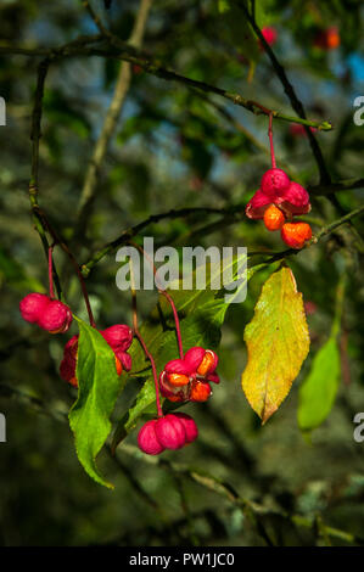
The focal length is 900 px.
How long is the yellow leaf at <274, 343> in actual size in millimeters?
43 mm.
Could you tell me whether the green leaf at <163, 337> would fit into a gap 33 mm wide?
Yes.
Judging by the image, how wide do you think the yellow leaf at <274, 343> is in millimeters?
18 mm.
how long is the green leaf at <163, 337>
Give it in millimeters.
63 mm.
What distance separates the yellow leaf at <274, 343> from the pink seed capsule at <171, 432> in millimeters?
37 mm.
Find the depth of the green leaf at <163, 337>. Give it in millimeters.
261 mm.
